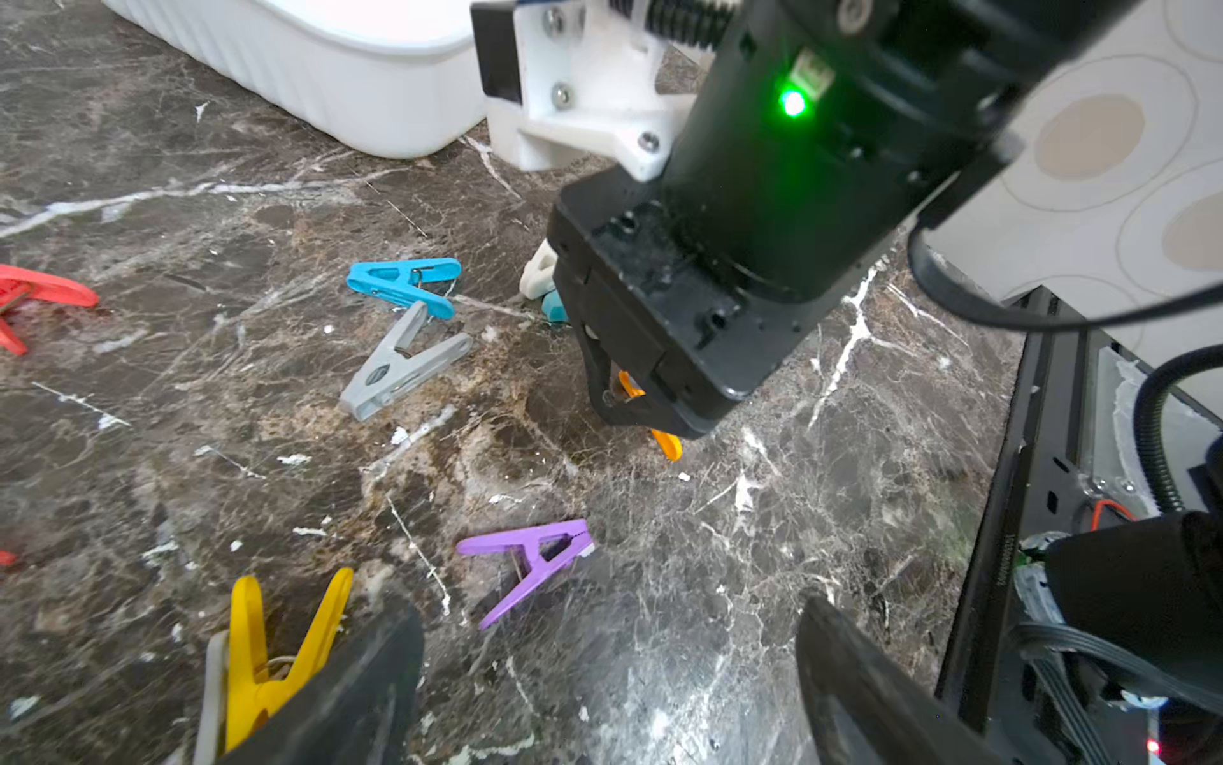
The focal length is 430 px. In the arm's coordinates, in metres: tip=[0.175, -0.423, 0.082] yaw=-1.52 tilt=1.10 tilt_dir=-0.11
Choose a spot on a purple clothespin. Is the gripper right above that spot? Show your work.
Purple clothespin: pixel (529, 563)
Where the gripper would land: (547, 651)
Gap right in the image: about -0.010 m
Gap up in the image: about 0.026 m
Image right, in the arm's axes = (cos(yaw), sin(yaw)) = (cos(-1.52), sin(-1.52)) = (0.051, -0.999)
Image up, in the arm's axes = (-sin(yaw), cos(yaw)) = (0.999, 0.051)
Move = gap right * image right + gap up * image up = -0.010 * (0.051, -0.999) + 0.026 * (0.999, 0.051) = (0.025, 0.011) m
Target = tip + move = (0.175, -0.423) + (0.025, 0.011) = (0.200, -0.412) m
Length of the move = sqrt(0.025^2 + 0.011^2) = 0.027 m
Lined up (within 0.02 m)? 0.027 >= 0.02, so no
